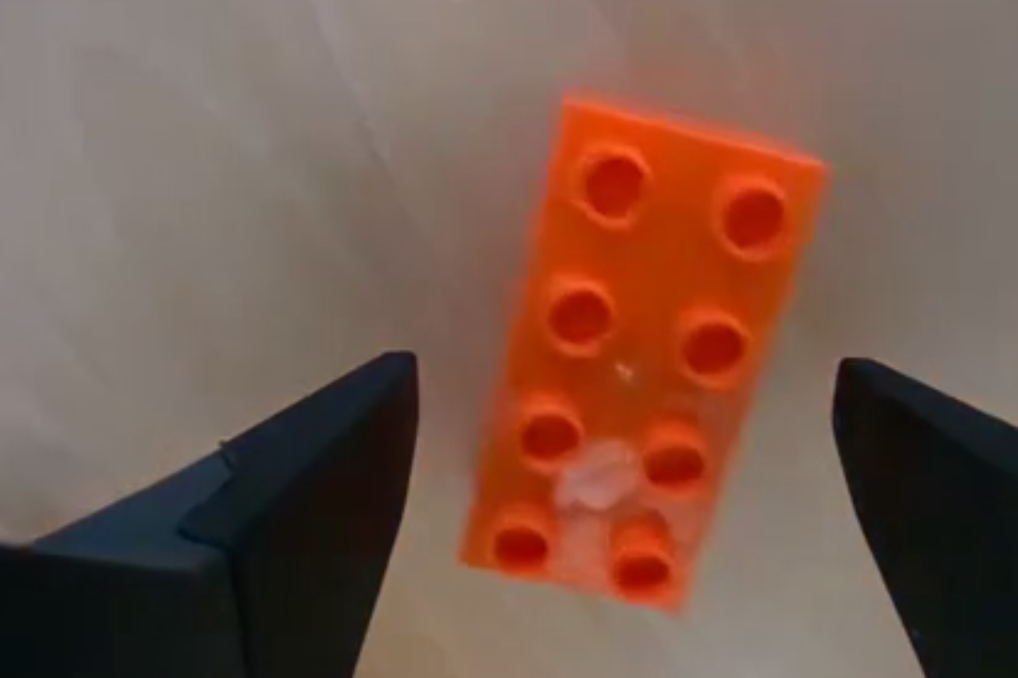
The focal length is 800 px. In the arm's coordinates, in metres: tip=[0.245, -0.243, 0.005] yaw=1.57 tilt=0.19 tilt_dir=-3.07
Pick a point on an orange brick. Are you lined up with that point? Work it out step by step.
Orange brick: pixel (651, 346)
Going straight down, the gripper lands at: (628, 395)
Error right in the image ≈ 0.003 m
Error up in the image ≈ 0.007 m
Image right, in the arm's axes = (cos(yaw), sin(yaw)) = (cos(1.57), sin(1.57)) = (0.001, 1.000)
Image up, in the arm's axes = (-sin(yaw), cos(yaw)) = (-1.000, 0.001)
Move = error right · image right + error up · image up = 0.003 · (0.001, 1.000) + 0.007 · (-1.000, 0.001) = (-0.007, 0.003) m
Goal = tip + move = (0.245, -0.243) + (-0.007, 0.003) = (0.238, -0.240) m
Distance to move = √((-0.007)² + 0.003²) = 0.008 m
Lined up (within 0.02 m)? 0.008 < 0.02, so yes
